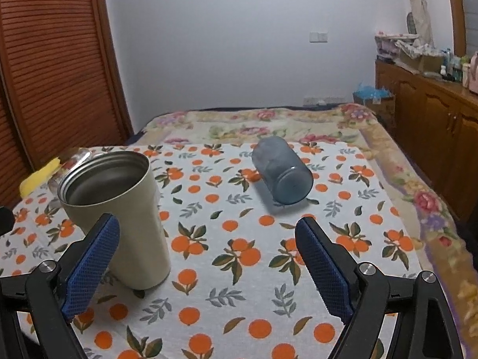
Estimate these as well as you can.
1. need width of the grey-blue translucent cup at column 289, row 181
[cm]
Best guess: 5.9 cm.
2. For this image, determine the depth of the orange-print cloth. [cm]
It's about 18.6 cm away.
